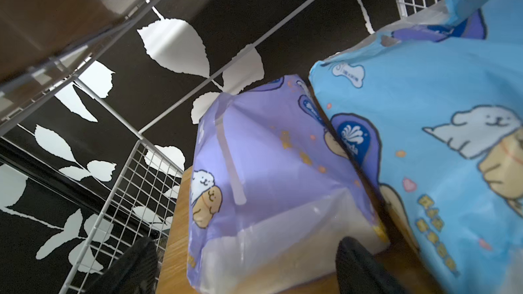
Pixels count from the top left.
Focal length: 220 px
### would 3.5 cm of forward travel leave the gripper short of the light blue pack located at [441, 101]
No

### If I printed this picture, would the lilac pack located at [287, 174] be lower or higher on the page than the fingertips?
Higher

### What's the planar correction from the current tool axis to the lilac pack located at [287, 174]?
Right: 2.0 cm / up: 1.9 cm

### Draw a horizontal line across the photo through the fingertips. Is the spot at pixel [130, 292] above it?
No

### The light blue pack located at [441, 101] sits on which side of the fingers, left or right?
Right

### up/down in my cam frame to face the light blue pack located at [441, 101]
Up

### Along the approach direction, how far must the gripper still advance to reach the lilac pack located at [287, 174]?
2.0 cm

